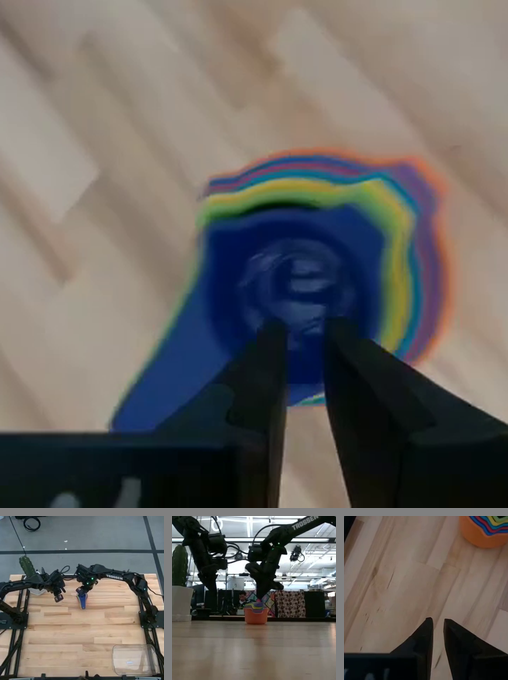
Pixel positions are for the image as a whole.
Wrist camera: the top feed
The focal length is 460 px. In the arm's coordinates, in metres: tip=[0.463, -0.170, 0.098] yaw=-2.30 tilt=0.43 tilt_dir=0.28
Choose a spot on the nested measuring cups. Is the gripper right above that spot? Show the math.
Nested measuring cups: pixel (304, 284)
Spot straight below the gripper: (332, 310)
Error right in the picture ≈ -0.008 m
Error up in the picture ≈ 0.008 m
Picture right, in the arm's axes = (cos(yaw), sin(yaw)) = (cos(-2.30), sin(-2.30)) = (-0.666, -0.746)
Picture up, in the arm's axes = (-sin(yaw), cos(yaw)) = (0.746, -0.666)
Move = error right · picture right + error up · picture up = -0.008 · (-0.666, -0.746) + 0.008 · (0.746, -0.666) = (0.011, 0.001) m
Goal = tip + move = (0.463, -0.170) + (0.011, 0.001) = (0.474, -0.169) m
Length of the move = √(0.011² + 0.001²) = 0.011 m
Lined up (within 0.02 m)? 0.011 < 0.02, so yes
